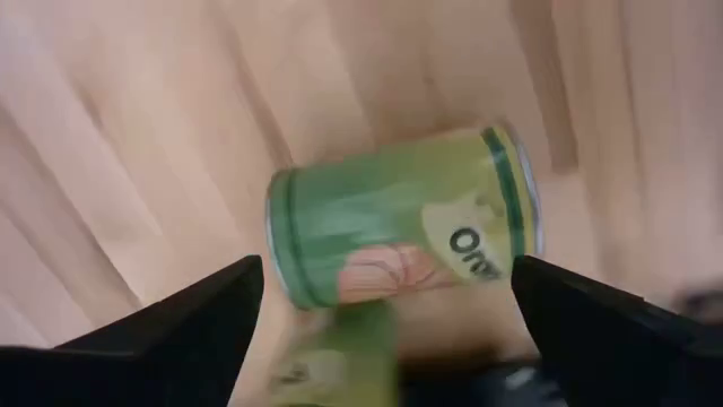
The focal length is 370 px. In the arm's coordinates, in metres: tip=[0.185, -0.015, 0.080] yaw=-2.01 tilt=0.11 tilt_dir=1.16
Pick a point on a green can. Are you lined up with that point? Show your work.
Green can: at (395, 221)
Spot straight below the gripper: (396, 230)
Gap right in the image ≈ 0.000 m
Gap up in the image ≈ 0.003 m
Image right, in the arm's axes = (cos(yaw), sin(yaw)) = (cos(-2.01), sin(-2.01)) = (-0.425, -0.905)
Image up, in the arm's axes = (-sin(yaw), cos(yaw)) = (0.905, -0.425)
Move = gap right × image right + gap up × image up = 0.000 × (-0.425, -0.905) + 0.003 × (0.905, -0.425) = (0.003, -0.001) m
Goal = tip + move = (0.185, -0.015) + (0.003, -0.001) = (0.188, -0.016) m
Distance to move = √(0.003² + (-0.001)²) = 0.003 m
Lined up (within 0.02 m)? 0.003 < 0.02, so yes
